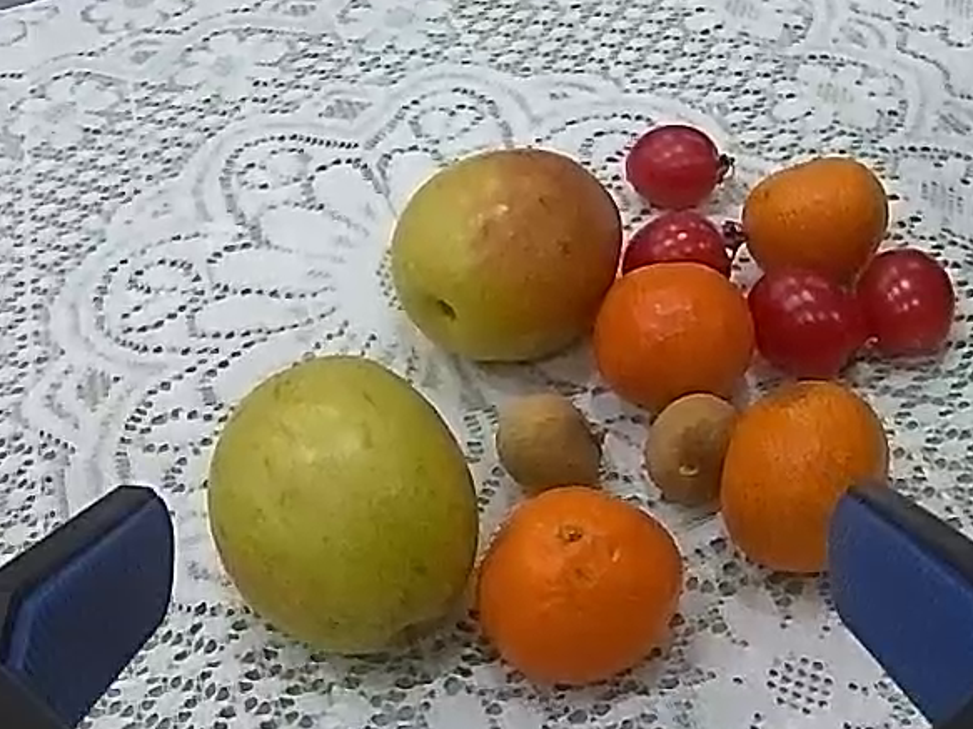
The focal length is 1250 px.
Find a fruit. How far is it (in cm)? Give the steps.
Pixel: (578, 586)
Endpoints: (537, 684), (619, 498)
Size in pixels = √((619 - 537)² + (684 - 498)²) = 203 px
Physical size ≈ 4.8 cm
Depth = focal length × physical size / size in pixels = 1250 × 4.8 / 203 = 29.6 cm
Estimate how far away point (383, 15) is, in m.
0.553
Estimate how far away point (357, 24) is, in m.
0.548
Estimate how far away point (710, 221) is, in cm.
38.0
